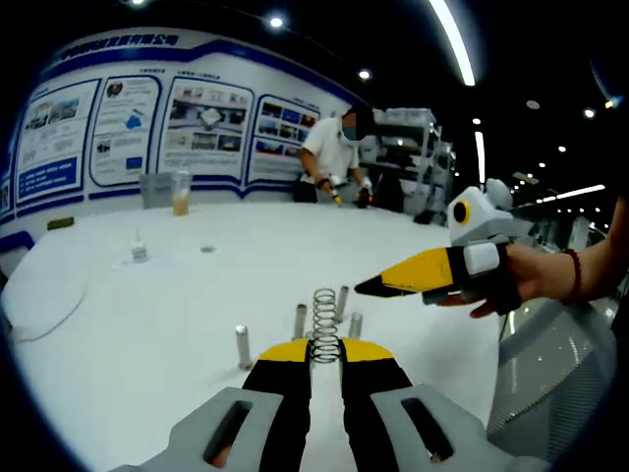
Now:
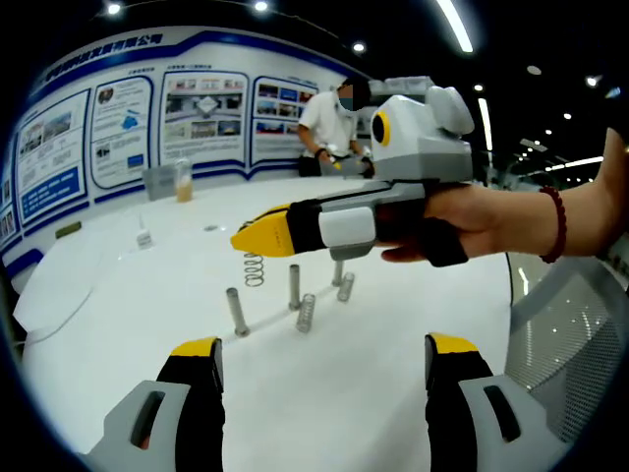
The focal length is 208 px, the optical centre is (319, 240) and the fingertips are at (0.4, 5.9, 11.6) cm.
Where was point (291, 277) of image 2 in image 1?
[297, 316]
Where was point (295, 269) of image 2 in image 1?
[302, 309]
